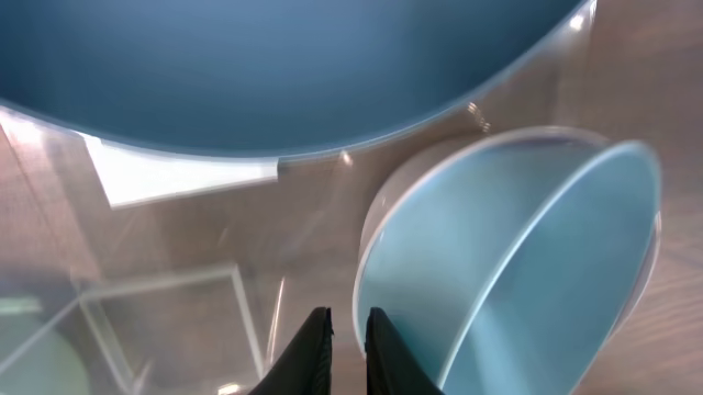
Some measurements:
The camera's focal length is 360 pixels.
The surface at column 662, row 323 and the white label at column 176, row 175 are 314 mm apart.
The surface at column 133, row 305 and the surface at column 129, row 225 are 44 mm apart.
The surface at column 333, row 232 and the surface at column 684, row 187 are 201 mm apart.
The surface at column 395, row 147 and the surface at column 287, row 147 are 82 mm apart.
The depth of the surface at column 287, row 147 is 93 mm.
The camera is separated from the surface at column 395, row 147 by 166 mm.
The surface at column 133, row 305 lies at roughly 174 mm from the camera.
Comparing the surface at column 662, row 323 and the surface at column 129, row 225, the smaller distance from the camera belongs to the surface at column 129, row 225.
